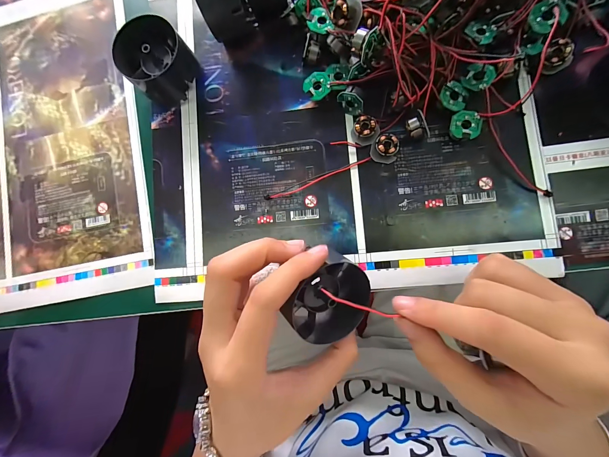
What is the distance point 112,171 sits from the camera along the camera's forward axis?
0.24 metres

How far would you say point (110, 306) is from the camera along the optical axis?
0.23 meters

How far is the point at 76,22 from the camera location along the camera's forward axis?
255mm

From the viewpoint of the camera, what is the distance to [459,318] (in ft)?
0.41

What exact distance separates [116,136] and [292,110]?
154 millimetres

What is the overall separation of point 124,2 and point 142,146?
0.442 ft

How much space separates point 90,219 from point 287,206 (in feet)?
0.55

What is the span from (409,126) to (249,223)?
0.456ft

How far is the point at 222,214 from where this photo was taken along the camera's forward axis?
225 mm

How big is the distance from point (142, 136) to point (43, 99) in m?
0.10

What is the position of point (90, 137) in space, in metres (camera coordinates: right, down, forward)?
(-0.187, -0.079, 0.244)

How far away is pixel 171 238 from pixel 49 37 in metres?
0.22

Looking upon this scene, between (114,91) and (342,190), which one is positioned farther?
(114,91)

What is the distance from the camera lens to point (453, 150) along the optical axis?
0.21 metres

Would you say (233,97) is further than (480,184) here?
Yes

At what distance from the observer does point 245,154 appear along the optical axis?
0.23 m

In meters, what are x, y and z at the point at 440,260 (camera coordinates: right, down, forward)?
(0.099, 0.023, 0.203)

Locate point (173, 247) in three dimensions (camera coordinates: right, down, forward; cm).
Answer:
(-10.6, 1.5, 22.7)

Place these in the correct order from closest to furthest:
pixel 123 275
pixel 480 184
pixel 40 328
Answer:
pixel 480 184, pixel 123 275, pixel 40 328

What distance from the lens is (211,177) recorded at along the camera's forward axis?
22.9 centimetres

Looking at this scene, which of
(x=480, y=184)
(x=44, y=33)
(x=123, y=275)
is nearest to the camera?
(x=480, y=184)

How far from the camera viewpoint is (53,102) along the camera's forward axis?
9.90 inches

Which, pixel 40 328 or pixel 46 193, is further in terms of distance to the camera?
pixel 40 328
